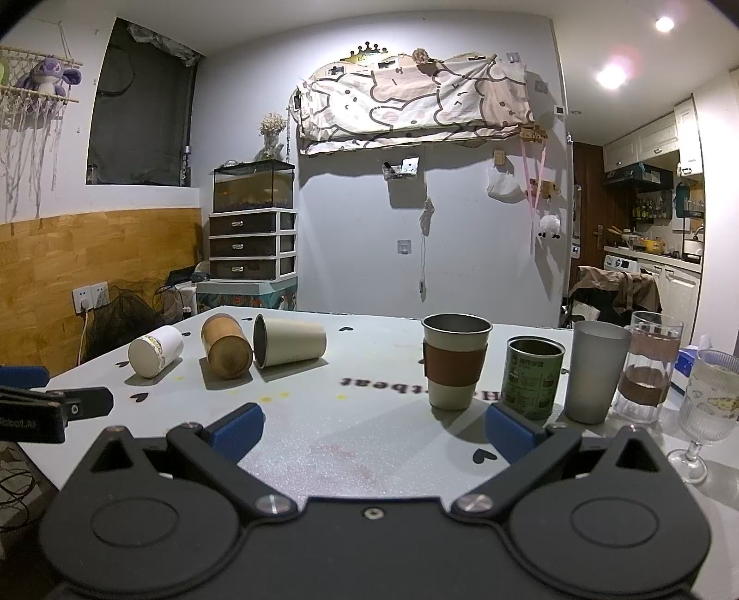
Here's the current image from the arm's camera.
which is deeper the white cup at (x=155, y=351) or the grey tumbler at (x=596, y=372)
That would be the white cup.
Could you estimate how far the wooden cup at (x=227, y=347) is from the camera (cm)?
45.0 cm.
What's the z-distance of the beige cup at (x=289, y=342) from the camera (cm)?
49.6 cm from the camera.
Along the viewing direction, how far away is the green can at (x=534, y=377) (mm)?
The depth is 352 mm.
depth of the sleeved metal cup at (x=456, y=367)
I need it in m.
Roughly 0.372 m.
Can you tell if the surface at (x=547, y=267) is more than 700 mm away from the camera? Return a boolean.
True
